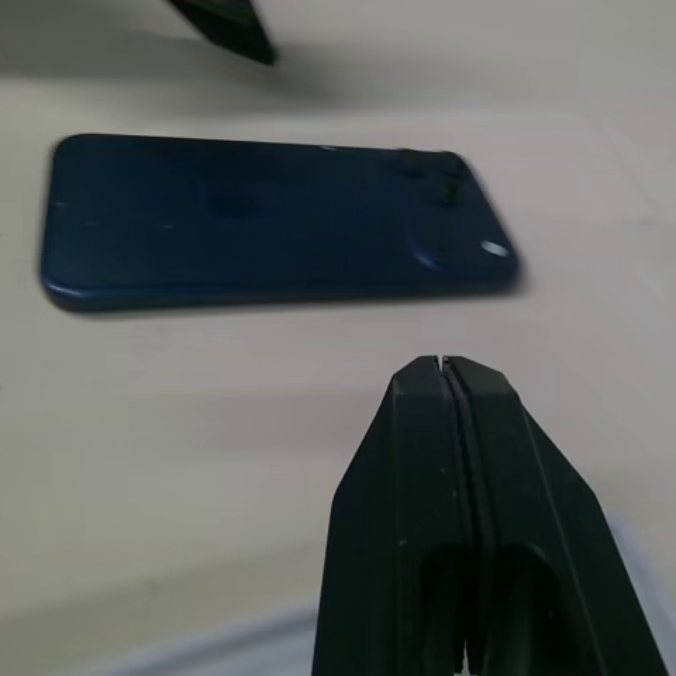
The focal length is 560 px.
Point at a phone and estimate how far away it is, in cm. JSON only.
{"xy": [171, 238], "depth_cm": 17.9}
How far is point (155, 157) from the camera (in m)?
0.200
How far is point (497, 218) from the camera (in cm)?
22.7
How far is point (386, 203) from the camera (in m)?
0.215
